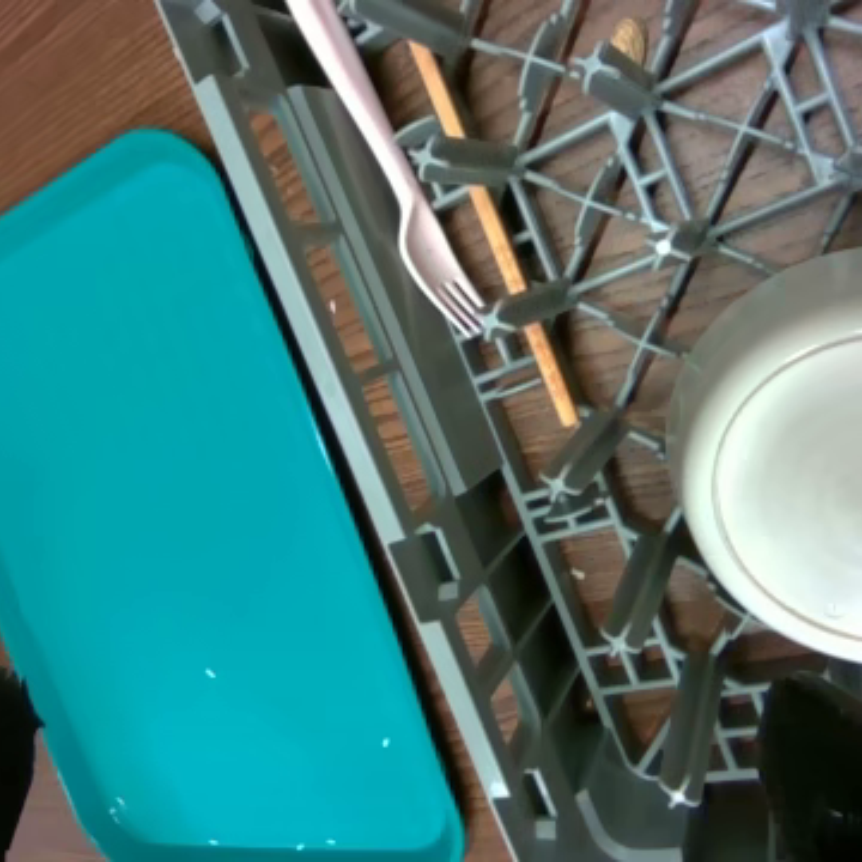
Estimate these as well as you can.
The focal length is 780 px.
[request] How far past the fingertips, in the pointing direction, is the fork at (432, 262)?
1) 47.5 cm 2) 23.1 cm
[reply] 2
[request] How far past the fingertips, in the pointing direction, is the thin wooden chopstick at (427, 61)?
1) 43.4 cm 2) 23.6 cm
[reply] 2
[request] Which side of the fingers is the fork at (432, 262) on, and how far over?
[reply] 1.2 cm right
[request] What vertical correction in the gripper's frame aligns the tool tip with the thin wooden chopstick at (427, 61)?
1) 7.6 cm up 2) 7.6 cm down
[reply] 1
